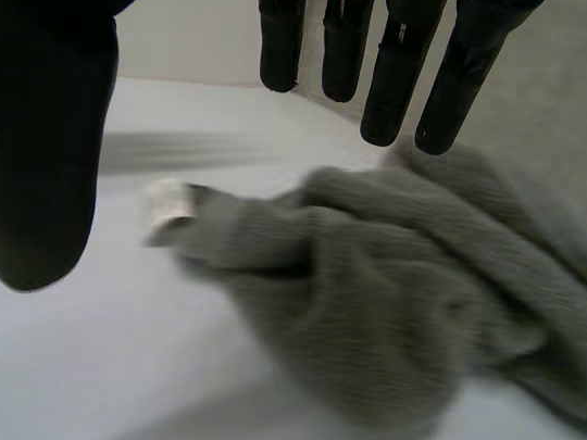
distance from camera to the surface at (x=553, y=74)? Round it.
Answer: 58 cm.
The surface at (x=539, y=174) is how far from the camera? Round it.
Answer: 60 cm.
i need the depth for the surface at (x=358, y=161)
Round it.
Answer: 64 cm.
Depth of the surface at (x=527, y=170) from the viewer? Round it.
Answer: 62 cm.
